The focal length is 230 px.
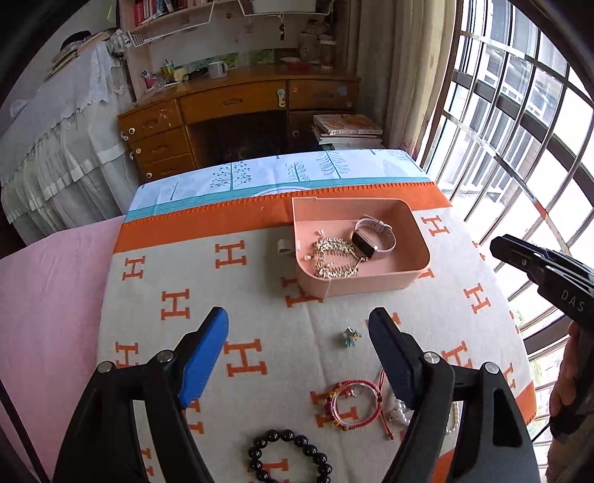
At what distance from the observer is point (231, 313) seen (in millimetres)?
271

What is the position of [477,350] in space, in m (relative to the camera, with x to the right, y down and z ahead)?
(0.256, 0.138, 0.223)

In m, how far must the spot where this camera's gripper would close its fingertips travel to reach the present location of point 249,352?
0.149

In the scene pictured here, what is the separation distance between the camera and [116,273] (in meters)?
0.301

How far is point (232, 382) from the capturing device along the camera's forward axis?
222 millimetres

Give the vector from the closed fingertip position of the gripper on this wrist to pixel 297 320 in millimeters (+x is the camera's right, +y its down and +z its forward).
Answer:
(2, 47, 135)

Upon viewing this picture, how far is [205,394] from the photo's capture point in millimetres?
211

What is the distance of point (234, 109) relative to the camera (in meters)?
0.871

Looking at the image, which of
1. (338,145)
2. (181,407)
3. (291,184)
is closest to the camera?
(181,407)

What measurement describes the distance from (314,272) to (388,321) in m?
0.200

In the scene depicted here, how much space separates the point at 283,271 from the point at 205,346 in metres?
0.221

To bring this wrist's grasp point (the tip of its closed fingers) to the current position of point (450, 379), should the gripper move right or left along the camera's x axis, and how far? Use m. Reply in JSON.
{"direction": "right", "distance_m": 0.053}

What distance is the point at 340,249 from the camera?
0.316 m

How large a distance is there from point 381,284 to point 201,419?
272mm

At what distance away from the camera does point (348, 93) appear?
86.5 cm

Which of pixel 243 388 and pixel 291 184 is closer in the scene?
pixel 243 388

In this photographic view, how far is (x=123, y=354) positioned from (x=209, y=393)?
5.70 inches

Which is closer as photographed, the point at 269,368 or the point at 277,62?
the point at 269,368

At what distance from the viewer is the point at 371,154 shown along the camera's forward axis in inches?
19.00

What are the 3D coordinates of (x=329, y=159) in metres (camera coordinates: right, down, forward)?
(0.072, -0.200, 0.462)

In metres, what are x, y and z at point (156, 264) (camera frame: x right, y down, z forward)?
(-0.219, 0.020, 0.312)

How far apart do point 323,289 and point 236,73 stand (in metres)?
1.195

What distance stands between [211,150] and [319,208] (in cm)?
115.2

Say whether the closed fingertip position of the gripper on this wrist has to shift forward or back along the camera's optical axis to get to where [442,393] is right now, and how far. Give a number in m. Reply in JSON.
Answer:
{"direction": "back", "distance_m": 0.080}

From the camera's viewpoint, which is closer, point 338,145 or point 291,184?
point 291,184

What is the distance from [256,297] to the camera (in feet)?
0.930

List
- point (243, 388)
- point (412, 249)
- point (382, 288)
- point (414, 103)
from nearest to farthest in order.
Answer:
1. point (243, 388)
2. point (382, 288)
3. point (412, 249)
4. point (414, 103)
